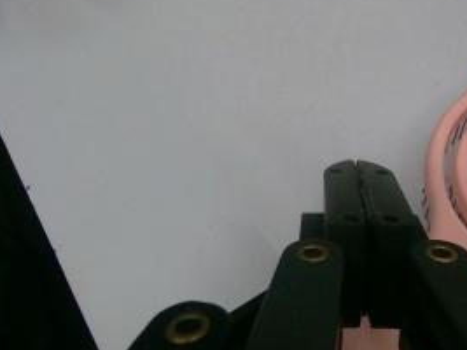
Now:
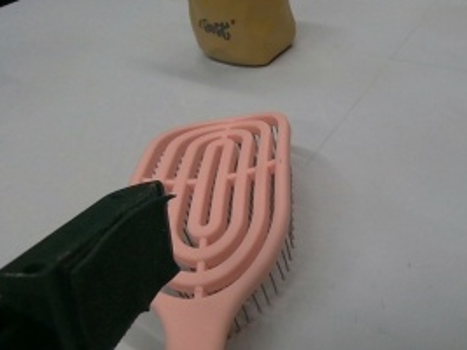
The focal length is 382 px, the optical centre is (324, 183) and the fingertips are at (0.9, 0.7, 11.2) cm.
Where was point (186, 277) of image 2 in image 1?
out of view
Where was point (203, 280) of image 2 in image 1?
out of view
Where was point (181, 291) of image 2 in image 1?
[463, 216]
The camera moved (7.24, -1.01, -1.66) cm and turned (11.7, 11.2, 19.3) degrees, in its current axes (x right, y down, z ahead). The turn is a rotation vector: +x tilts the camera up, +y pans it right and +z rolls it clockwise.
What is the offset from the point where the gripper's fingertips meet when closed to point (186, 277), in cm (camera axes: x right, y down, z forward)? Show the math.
In image 1: out of view, so can't triangulate
Estimated depth ≈ 13.9 cm
Right of the camera = (x - centre x) · depth / focal length = (186 - 324) · 13.9 / 382 = -5.0 cm
Down from the camera = (y - centre y) · depth / focal length = (277 - 183) · 13.9 / 382 = 3.4 cm
Offset = (right, down, depth) - fingertips = (-5.0, 3.4, 13.9) - (0.9, 0.7, 11.2) = (-5.9, 2.7, 2.7) cm
Would closing now pinch that exact spot? no
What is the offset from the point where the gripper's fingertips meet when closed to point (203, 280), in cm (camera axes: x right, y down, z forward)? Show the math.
In image 1: out of view, so can't triangulate
Estimated depth ≈ 13.7 cm
Right of the camera = (x - centre x) · depth / focal length = (203 - 324) · 13.7 / 382 = -4.3 cm
Down from the camera = (y - centre y) · depth / focal length = (280 - 183) · 13.7 / 382 = 3.5 cm
Offset = (right, down, depth) - fingertips = (-4.3, 3.5, 13.7) - (0.9, 0.7, 11.2) = (-5.2, 2.8, 2.5) cm
Would closing now pinch that exact spot? no
